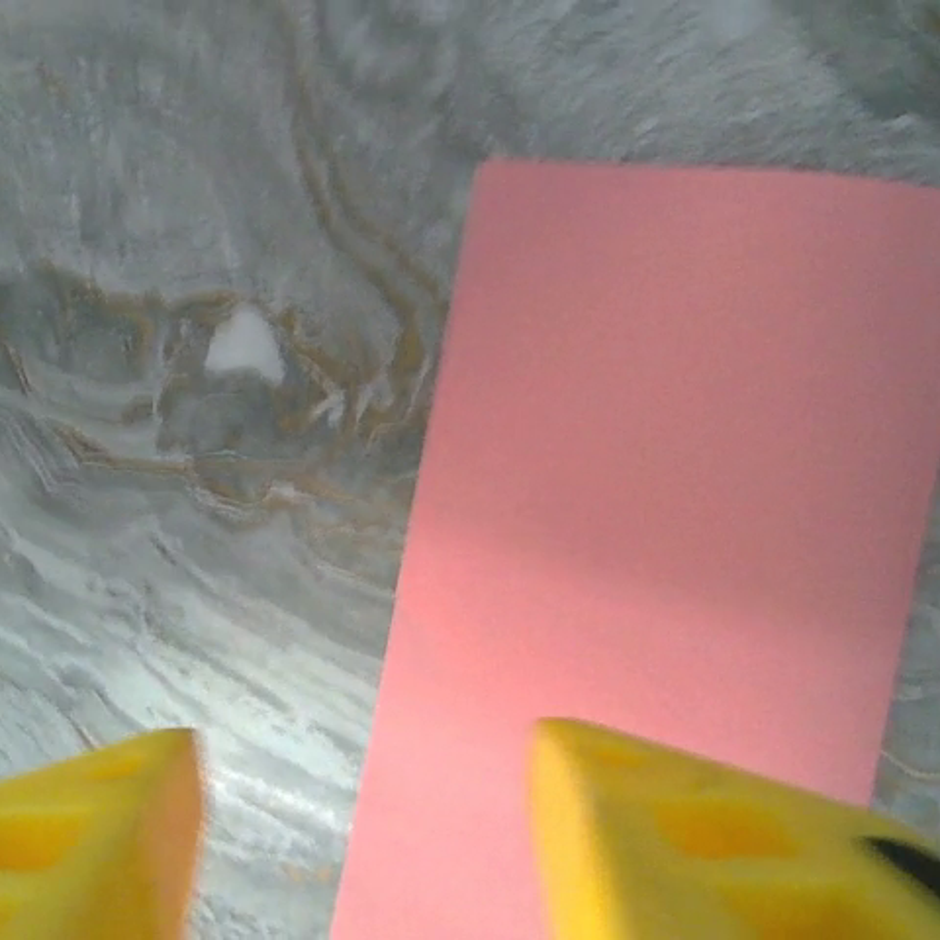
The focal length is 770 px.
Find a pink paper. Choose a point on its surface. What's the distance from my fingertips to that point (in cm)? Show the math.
Where the fingertips would meet: pixel (367, 760), depth: about 9.3 cm
Pink paper: pixel (694, 396), depth: about 15.8 cm
Forward = object depth - fingertip depth = 15.8 - 9.3 = 6.5 cm
Right of the fingertips: about 6.8 cm
Down from the fingertips: about -5.1 cm
Straight-line distance = sqrt(forward^2 + right^2 + down^2) = sqrt(6.5^2 + 6.8^2 + (-5.1)^2) = 10.7 cm
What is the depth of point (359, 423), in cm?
17.9
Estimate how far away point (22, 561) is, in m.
0.207
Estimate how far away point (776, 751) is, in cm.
15.3
